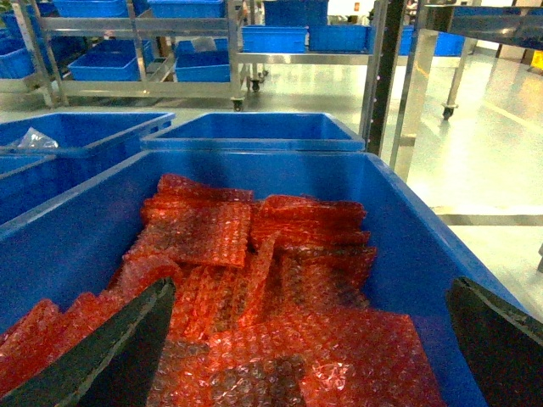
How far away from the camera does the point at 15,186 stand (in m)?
0.433

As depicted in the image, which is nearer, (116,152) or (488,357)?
(488,357)

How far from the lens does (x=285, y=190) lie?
54.3 cm

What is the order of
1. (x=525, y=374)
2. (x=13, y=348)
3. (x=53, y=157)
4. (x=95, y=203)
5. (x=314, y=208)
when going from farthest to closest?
(x=53, y=157) → (x=314, y=208) → (x=95, y=203) → (x=13, y=348) → (x=525, y=374)

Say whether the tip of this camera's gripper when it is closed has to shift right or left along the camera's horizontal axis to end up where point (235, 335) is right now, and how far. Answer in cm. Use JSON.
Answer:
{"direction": "left", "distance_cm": 4.1}

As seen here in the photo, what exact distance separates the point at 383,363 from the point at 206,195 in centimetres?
33.0

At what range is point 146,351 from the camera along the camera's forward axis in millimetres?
82

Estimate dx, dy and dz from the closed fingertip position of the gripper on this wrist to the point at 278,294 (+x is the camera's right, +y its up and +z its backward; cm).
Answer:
(-0.7, -6.4, -25.0)

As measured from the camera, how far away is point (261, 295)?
0.314 m

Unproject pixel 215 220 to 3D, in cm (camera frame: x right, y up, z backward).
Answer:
(-7.8, -1.3, -43.1)

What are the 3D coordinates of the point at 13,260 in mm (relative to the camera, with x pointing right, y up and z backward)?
(-201, -38, -260)

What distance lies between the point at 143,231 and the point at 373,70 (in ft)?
1.948

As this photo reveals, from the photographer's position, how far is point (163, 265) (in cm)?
32.6

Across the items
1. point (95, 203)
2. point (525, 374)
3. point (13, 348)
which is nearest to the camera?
point (525, 374)

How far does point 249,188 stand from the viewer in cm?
54.1

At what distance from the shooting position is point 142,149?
52.6cm

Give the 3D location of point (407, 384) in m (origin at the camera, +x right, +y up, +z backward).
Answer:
(0.088, -0.118, -0.229)

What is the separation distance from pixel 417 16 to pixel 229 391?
0.752 meters

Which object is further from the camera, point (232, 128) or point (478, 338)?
point (232, 128)

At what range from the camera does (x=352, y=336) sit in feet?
0.853

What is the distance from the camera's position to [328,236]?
42.8 centimetres

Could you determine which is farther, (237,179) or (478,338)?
(237,179)

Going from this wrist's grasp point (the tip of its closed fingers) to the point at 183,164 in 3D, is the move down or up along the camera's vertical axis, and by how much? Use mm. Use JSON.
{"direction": "up", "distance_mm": 95}

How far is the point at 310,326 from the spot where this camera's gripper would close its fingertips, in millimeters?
177

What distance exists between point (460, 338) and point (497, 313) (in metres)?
0.016

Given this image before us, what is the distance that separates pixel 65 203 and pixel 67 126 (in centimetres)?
79.5

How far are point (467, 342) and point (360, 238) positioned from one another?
35.3 cm
